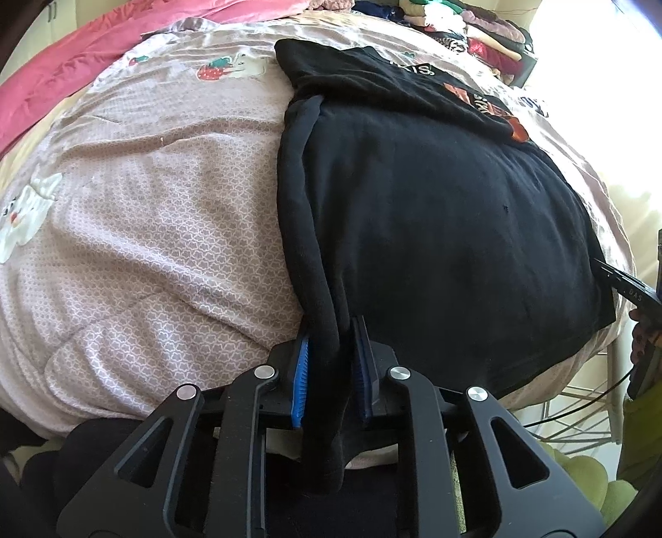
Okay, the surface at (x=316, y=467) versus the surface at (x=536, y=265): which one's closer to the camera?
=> surface at (x=316, y=467)
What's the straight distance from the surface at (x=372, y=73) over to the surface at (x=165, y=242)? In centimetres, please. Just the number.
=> 24.5
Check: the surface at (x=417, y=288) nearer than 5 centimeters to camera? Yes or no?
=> no
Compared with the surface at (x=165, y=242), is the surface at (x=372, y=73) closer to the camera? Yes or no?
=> no
